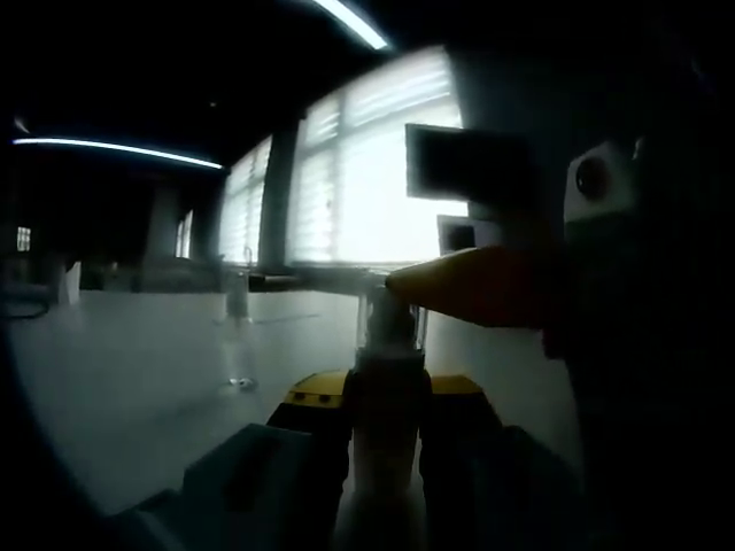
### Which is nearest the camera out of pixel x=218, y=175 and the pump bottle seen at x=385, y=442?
The pump bottle seen at x=385, y=442 is nearer the lens.

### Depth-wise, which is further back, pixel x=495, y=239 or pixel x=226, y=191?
Pixel x=226, y=191 lies farther out.

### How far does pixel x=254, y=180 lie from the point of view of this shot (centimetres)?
That's 292 centimetres.

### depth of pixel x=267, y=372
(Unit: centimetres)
Depth: 25 centimetres.

